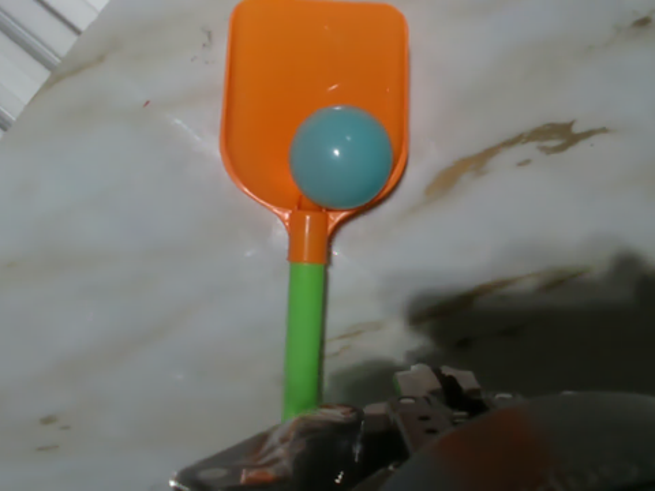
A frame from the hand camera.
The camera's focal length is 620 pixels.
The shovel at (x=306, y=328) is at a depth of 0.337 m.
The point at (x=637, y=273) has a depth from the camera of 0.361 m.
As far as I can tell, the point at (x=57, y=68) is 0.364 m from the camera.
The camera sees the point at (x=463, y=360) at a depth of 0.363 m.
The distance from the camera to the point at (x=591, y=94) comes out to 0.358 m.
